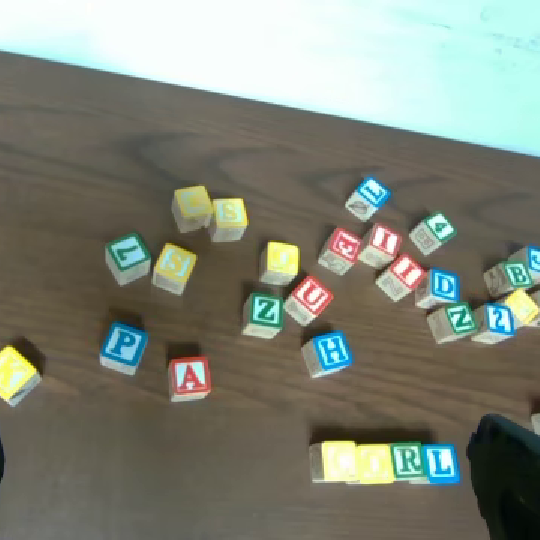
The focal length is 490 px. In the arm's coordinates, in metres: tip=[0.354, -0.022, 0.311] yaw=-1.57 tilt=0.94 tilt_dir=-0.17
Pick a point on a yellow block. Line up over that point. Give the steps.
Yellow block: at (374, 456)
Going straight down, the gripper lands at: (132, 494)
Error right in the image ≈ 0.188 m
Error up in the image ≈ 0.031 m
Image right, in the arm's axes = (cos(yaw), sin(yaw)) = (cos(-1.57), sin(-1.57)) = (0.001, -1.000)
Image up, in the arm's axes = (-sin(yaw), cos(yaw)) = (1.000, 0.001)
Move = error right × image right + error up × image up = 0.188 × (0.001, -1.000) + 0.031 × (1.000, 0.001) = (0.031, -0.188) m
Target = tip + move = (0.354, -0.022) + (0.031, -0.188) = (0.385, -0.210) m
Distance to move = √(0.031² + (-0.188)²) = 0.191 m
Already lined up (within 0.02 m)? 0.191 ≥ 0.02, so no
